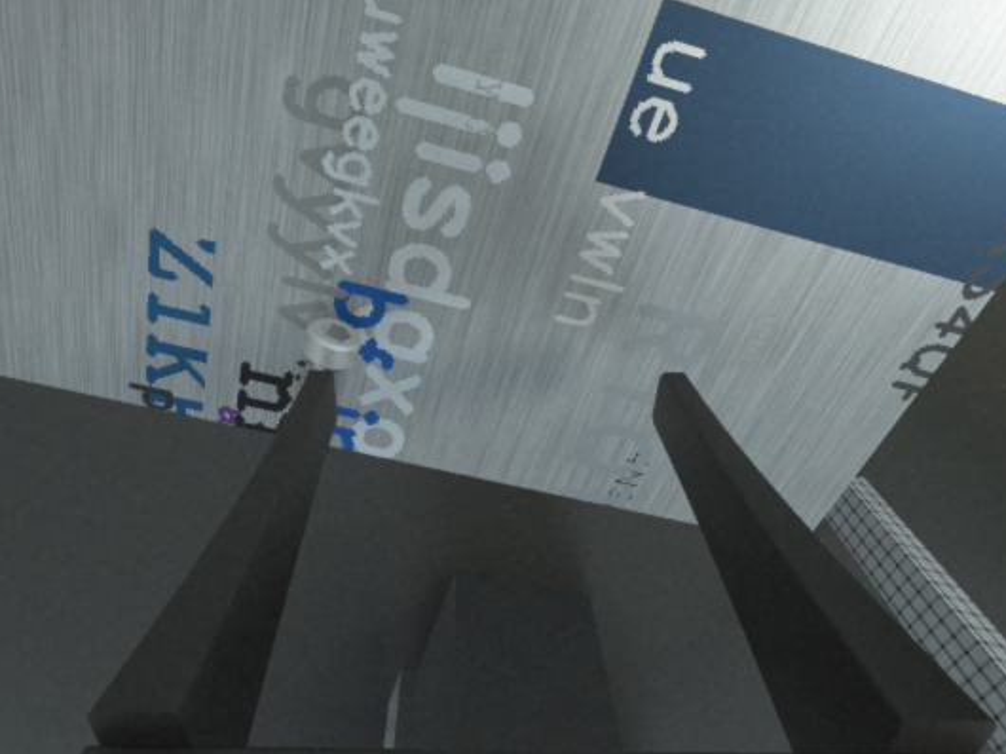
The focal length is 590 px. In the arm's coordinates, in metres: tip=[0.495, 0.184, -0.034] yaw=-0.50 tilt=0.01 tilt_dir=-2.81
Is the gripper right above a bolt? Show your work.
Bolt: at (329, 348)
Where the gripper would land: (492, 352)
Offset right in the picture ≈ -0.045 m
Offset up in the picture ≈ 0.009 m
Picture right, in the arm's axes = (cos(yaw), sin(yaw)) = (cos(-0.50), sin(-0.50)) = (0.878, -0.479)
Picture up, in the arm's axes = (-sin(yaw), cos(yaw)) = (0.479, 0.878)
Move = offset right × picture right + offset up × picture up = -0.045 × (0.878, -0.479) + 0.009 × (0.479, 0.878) = (-0.035, 0.029) m
Target = tip + move = (0.495, 0.184) + (-0.035, 0.029) = (0.460, 0.213) m
Distance to move = √((-0.035)² + 0.029²) = 0.045 m
Lined up (within 0.02 m)? 0.045 ≥ 0.02, so no
